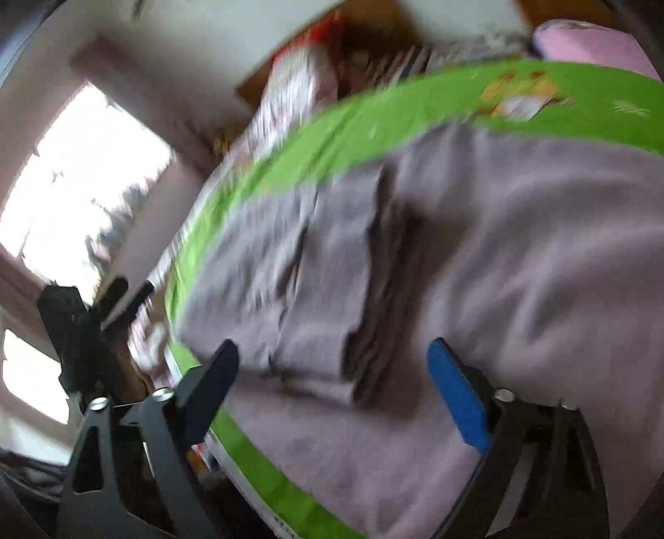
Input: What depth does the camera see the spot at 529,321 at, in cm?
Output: About 9.8 centimeters
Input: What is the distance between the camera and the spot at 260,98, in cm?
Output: About 165.8 centimeters
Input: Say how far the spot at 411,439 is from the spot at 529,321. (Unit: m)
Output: About 0.085 meters
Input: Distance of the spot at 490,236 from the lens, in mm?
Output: About 131 millimeters
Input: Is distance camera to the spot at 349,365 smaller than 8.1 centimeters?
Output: Nope
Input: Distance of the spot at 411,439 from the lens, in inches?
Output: About 4.2 inches
